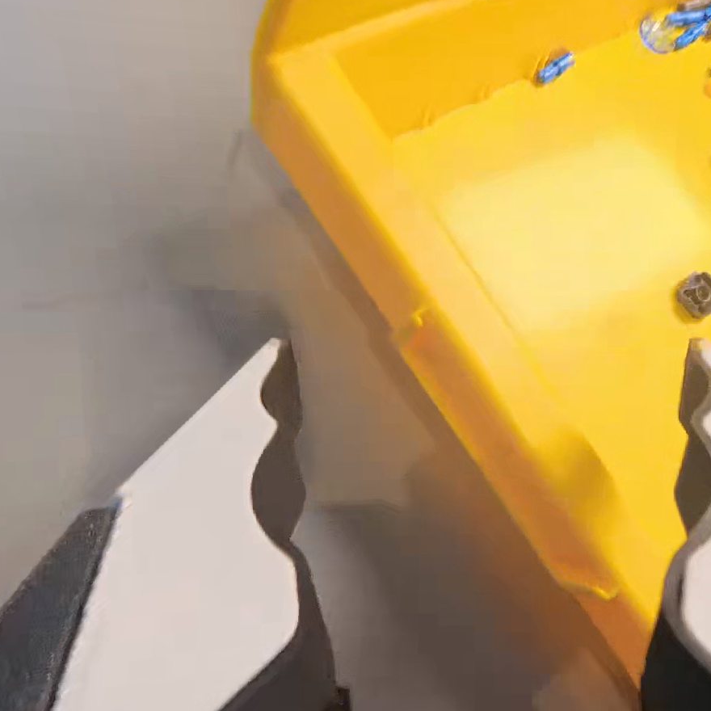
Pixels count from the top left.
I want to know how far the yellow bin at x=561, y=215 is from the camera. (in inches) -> 8.1 inches
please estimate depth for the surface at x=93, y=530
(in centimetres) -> 9.2 centimetres
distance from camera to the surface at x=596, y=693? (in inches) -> 6.9 inches
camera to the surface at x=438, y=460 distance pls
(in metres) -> 0.184 metres
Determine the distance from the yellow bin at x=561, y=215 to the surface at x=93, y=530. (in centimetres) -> 16.8 centimetres
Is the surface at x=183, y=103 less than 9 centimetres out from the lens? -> Nope
